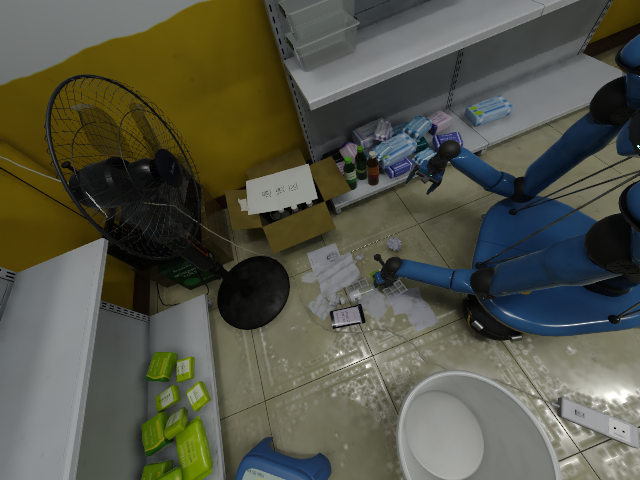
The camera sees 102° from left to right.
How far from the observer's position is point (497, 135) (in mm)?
1437

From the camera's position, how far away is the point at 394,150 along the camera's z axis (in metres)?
1.365

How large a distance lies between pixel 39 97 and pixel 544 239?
1.963m

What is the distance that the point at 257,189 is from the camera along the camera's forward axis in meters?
1.433

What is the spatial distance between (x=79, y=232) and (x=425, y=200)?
68.93 inches

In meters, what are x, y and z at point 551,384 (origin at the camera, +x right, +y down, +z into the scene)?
(0.846, 0.528, 0.948)

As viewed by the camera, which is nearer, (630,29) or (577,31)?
(577,31)

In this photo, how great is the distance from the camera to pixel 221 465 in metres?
0.938

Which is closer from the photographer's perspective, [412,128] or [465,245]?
[465,245]

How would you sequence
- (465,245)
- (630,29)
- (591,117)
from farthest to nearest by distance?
(630,29) → (465,245) → (591,117)

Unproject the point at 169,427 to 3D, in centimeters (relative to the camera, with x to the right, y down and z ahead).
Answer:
(-56.2, 70.1, 97.0)

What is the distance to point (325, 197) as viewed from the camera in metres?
1.319

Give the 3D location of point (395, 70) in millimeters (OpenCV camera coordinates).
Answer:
(271, -609, 934)

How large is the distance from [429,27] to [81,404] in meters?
1.592

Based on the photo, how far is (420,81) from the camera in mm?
1416

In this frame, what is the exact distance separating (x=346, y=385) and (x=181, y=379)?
0.688 metres

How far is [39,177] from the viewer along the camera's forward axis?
45.08 inches

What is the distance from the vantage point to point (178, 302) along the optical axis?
1.440m

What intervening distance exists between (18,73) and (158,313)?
1064 millimetres

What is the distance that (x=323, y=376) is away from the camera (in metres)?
1.112

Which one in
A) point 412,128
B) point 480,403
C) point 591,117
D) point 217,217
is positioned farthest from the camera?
point 217,217

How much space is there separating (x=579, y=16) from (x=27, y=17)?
8.161 feet

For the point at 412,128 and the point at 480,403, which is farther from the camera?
the point at 412,128
